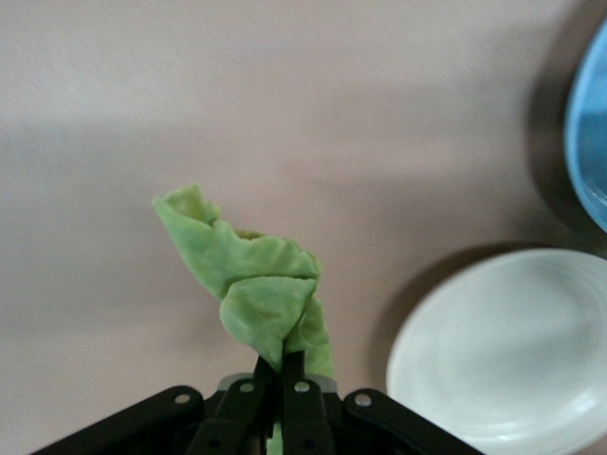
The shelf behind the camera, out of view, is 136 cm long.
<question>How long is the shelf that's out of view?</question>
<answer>136 cm</answer>
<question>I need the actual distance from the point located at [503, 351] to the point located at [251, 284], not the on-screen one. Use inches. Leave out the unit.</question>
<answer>9.6</answer>
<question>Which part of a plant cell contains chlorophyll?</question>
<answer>The chloroplast</answer>
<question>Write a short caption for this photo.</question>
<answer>Gripper with a crumpled green item near dishes</answer>
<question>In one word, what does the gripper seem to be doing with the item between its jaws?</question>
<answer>Holding</answer>
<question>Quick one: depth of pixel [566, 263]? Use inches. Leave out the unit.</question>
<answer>9.9</answer>
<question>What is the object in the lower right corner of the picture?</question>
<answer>A white plate or shallow bowl</answer>
